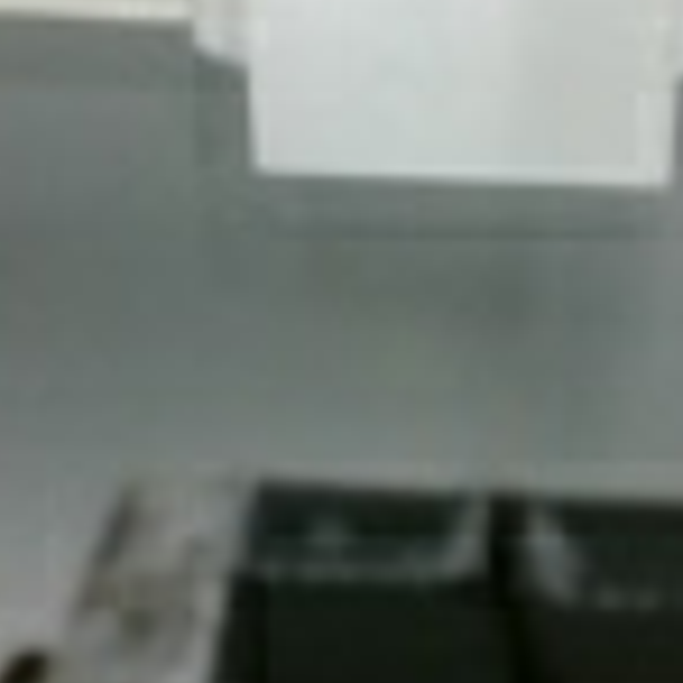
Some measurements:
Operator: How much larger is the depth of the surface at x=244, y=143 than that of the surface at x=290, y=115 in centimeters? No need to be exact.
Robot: 3
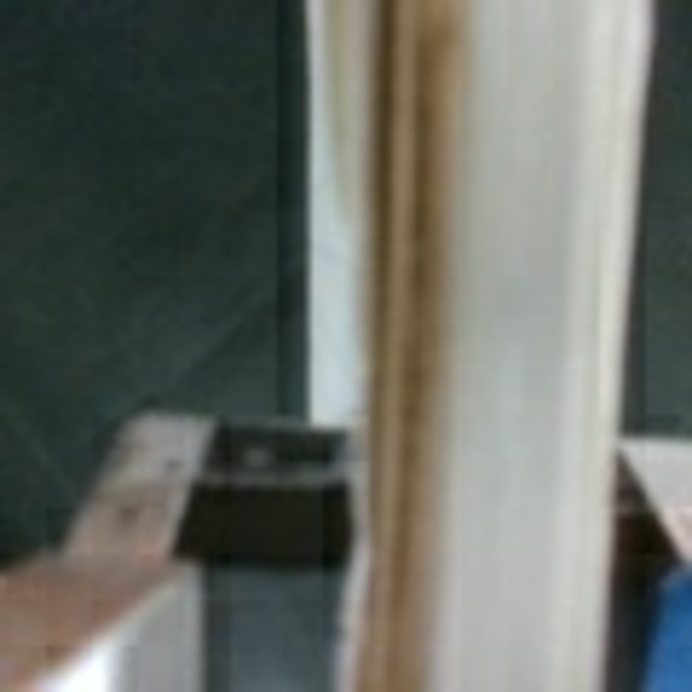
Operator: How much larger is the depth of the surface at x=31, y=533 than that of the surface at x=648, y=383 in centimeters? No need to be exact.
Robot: 15
